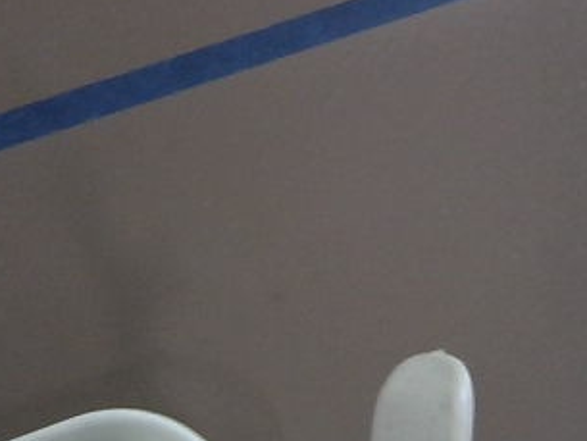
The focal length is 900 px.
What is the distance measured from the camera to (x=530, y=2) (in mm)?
271

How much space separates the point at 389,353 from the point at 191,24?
4.41 inches

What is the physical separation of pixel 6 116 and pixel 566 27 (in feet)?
0.553

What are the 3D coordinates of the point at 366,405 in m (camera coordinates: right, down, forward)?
(0.021, 0.052, 0.254)

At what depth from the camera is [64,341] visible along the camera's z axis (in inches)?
9.89

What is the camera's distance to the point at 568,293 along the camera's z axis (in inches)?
10.29

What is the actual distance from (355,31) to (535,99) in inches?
2.31

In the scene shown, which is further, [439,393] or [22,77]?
[22,77]

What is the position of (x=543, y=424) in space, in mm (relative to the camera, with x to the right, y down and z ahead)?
(72, 59, 257)

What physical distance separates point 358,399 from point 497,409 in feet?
0.132

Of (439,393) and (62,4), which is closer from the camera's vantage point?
(439,393)

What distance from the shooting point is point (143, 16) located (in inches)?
10.36

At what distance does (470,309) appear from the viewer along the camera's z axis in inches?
10.20

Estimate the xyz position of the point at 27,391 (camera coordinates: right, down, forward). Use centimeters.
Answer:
(-7.2, 4.6, 24.9)

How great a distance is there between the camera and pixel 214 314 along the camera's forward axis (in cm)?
25.4

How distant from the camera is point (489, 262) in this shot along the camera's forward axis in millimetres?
261

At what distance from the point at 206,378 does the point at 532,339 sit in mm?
94

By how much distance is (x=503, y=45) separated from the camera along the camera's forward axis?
269mm

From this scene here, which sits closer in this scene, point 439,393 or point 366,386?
point 439,393

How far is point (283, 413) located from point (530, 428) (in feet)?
0.233

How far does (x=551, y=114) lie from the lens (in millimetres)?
267
